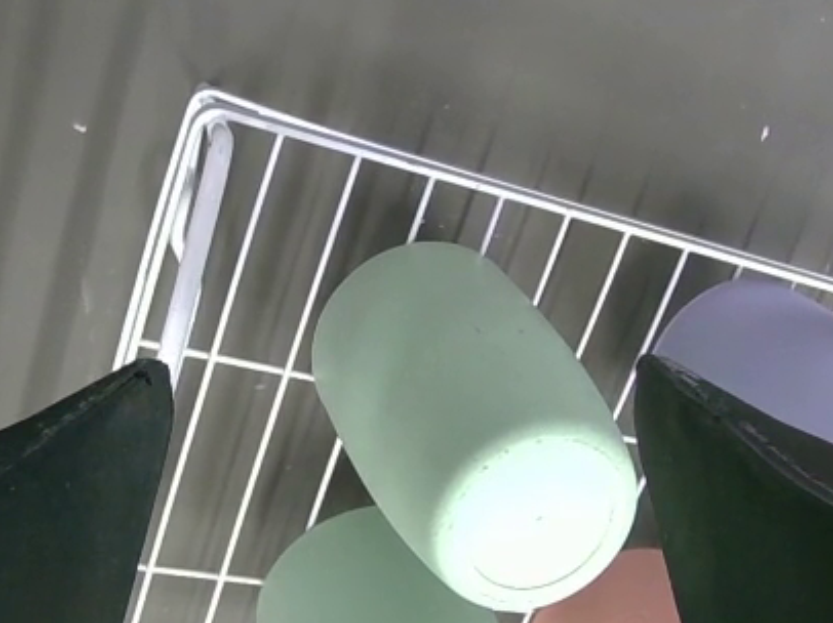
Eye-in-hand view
the light green cup at 481,437 offset from fingertips along pointing direction (inches)	0.3
lateral correction for the light green cup at 481,437	right
